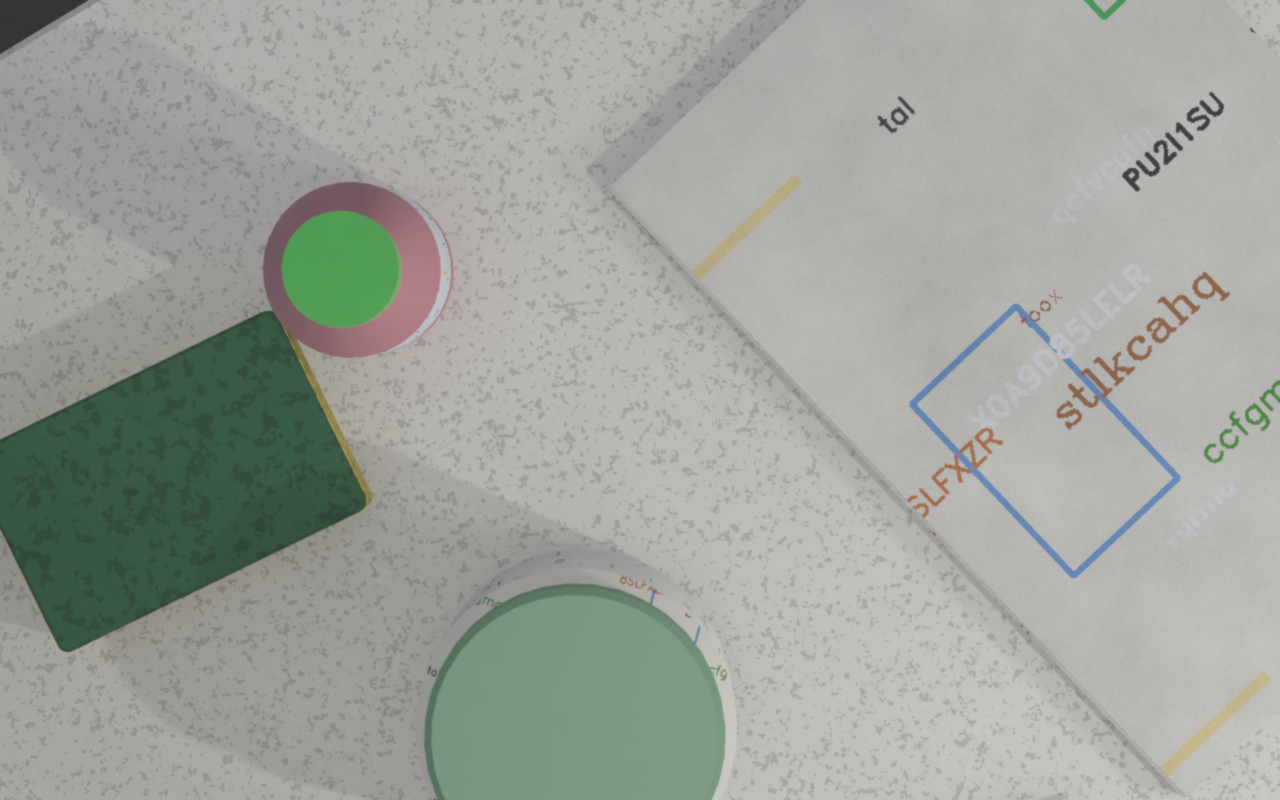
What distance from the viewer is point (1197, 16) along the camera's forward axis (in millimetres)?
1008

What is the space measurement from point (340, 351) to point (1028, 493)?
0.205 meters

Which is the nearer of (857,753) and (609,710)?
(609,710)

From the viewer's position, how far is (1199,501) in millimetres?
1012

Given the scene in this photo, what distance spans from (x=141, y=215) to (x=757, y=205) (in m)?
0.176

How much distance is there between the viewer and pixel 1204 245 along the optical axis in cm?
101.0

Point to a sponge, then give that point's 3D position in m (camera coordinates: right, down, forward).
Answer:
[174,480], at (-0.130, 0.022, 0.995)

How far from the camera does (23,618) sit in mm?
1023

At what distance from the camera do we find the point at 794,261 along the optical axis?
1.010 metres

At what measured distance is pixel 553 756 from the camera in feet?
3.046

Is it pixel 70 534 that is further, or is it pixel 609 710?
pixel 70 534

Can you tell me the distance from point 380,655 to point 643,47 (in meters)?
0.189

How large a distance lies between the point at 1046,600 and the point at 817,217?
127 mm

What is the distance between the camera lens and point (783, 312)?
39.79 inches

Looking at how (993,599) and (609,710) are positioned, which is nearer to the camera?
(609,710)

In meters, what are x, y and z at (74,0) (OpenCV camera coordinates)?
(-0.289, -0.204, 1.824)

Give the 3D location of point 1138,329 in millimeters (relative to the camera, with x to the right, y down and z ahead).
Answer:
(141, -20, 1011)

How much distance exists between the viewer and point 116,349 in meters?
1.021
